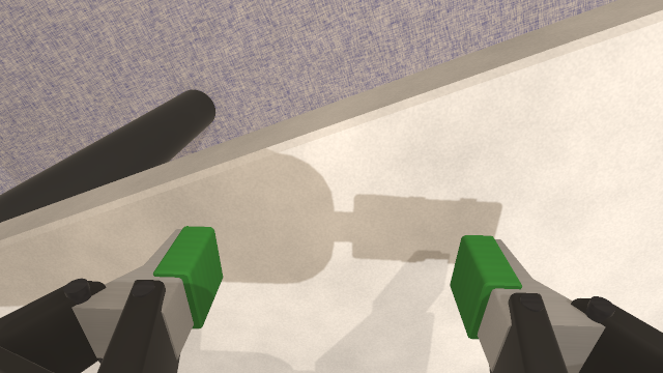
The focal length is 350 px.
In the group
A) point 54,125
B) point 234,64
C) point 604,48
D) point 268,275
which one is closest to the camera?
point 604,48

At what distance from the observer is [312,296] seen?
13.0 cm

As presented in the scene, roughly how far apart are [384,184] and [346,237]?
0.023m

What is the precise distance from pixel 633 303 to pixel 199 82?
0.833 meters

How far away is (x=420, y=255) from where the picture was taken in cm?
12.0

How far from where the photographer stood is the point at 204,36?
753 mm

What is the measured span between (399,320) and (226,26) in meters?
0.762

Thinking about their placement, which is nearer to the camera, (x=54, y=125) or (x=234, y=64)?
(x=234, y=64)

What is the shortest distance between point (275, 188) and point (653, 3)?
11.4 centimetres

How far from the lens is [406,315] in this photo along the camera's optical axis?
13.3 cm

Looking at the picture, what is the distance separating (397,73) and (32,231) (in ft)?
2.447

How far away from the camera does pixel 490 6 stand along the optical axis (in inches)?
27.91

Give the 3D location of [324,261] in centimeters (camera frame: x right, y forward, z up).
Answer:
(-0.2, 12.2, -2.6)

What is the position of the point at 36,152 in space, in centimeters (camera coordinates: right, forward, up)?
(-74.6, 89.3, 8.5)

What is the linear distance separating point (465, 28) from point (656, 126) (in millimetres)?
729

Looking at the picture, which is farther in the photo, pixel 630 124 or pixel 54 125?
pixel 54 125

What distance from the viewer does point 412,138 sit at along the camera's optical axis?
101 millimetres

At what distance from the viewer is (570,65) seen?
9.0 centimetres

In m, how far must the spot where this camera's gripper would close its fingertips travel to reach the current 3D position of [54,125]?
1.026

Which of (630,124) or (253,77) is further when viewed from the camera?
(253,77)

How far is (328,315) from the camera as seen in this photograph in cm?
13.4

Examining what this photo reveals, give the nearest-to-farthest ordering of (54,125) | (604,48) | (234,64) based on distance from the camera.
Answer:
(604,48) → (234,64) → (54,125)

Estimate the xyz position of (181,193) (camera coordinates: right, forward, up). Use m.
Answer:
(-0.047, 0.112, -0.002)

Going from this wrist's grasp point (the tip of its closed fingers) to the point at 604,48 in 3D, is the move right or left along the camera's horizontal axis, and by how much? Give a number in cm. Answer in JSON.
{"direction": "right", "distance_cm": 6.7}

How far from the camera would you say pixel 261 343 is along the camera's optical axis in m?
0.143

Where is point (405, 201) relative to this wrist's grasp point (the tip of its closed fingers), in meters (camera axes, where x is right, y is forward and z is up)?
(0.022, 0.005, 0.017)
